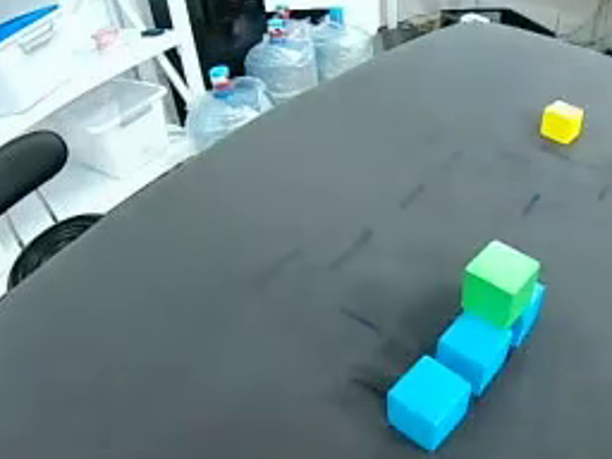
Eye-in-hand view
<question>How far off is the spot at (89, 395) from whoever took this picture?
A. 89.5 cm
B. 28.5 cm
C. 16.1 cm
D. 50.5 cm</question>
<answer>B</answer>
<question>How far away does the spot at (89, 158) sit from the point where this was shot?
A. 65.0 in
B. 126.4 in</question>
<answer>A</answer>
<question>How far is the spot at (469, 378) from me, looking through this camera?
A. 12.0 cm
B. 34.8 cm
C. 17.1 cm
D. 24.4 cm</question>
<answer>D</answer>
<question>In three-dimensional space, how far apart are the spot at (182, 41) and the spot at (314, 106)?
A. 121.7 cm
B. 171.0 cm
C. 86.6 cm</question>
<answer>A</answer>
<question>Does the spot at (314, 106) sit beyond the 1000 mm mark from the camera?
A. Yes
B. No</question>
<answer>B</answer>
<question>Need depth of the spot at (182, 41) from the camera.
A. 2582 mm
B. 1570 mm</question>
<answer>B</answer>
